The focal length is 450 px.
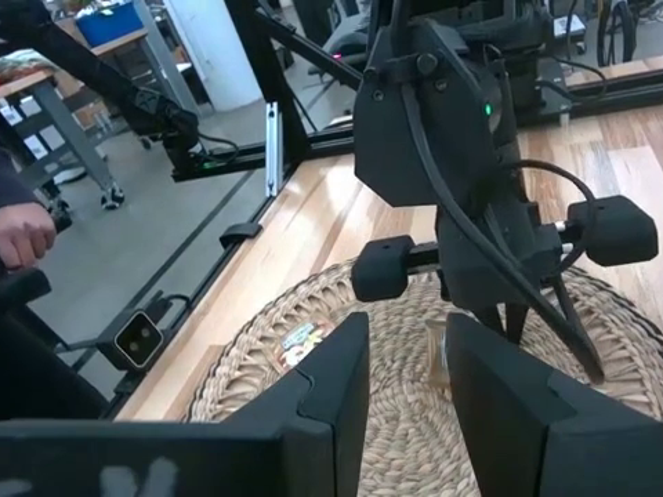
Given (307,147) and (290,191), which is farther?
(307,147)

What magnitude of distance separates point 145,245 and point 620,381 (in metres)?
2.808

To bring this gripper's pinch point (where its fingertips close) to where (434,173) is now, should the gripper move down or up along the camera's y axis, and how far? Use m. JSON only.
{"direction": "up", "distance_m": 0.050}

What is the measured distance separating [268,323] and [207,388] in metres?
0.082

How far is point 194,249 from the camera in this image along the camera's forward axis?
8.465ft

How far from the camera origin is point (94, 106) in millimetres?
3815

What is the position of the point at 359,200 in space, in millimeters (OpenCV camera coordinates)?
(39, -64, 603)

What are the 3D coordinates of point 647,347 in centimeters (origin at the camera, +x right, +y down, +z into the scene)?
(22.0, 6.9, 29.5)

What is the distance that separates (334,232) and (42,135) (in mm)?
3837

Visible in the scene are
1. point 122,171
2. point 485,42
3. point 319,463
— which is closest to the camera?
point 319,463

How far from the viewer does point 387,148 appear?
19.8 cm

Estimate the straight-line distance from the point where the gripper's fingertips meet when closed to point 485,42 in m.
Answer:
0.165

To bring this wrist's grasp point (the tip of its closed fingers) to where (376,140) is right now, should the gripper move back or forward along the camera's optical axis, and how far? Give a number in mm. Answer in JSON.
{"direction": "forward", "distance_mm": 91}

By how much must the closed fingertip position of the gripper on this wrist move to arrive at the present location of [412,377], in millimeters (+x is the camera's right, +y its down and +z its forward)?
(43, 80, 232)

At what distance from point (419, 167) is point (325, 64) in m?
0.522

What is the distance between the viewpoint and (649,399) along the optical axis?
267 millimetres

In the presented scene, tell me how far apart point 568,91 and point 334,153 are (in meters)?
0.363

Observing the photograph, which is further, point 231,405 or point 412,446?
point 231,405

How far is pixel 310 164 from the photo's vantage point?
0.757 m

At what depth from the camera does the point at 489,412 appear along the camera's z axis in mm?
76

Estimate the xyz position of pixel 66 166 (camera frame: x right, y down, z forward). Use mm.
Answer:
(-2037, -636, 3616)

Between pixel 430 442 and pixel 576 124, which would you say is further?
pixel 576 124

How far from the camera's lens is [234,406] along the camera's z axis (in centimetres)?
38.0

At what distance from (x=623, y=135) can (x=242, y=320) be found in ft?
1.631

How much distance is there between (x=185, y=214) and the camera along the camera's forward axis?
9.697 ft

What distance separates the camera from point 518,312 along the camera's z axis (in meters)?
0.292

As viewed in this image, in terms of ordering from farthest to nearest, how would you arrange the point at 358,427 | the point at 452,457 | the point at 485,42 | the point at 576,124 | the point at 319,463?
the point at 576,124, the point at 452,457, the point at 485,42, the point at 358,427, the point at 319,463
